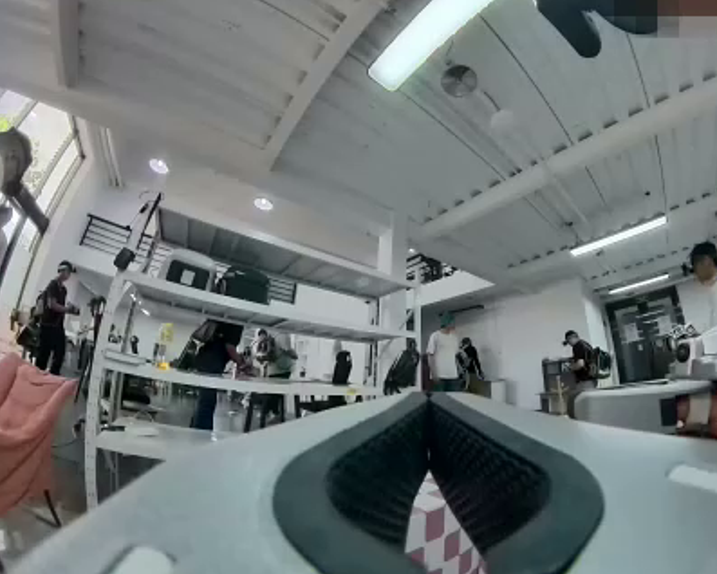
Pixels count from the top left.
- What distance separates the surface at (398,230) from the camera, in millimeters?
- 3271 millimeters
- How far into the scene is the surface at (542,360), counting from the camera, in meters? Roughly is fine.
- 4.63 meters
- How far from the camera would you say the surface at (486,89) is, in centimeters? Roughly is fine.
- 160 centimeters
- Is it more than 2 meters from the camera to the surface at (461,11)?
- Nope
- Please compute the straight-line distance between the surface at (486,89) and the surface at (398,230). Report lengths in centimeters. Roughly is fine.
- 191 centimeters
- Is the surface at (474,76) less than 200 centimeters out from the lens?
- Yep
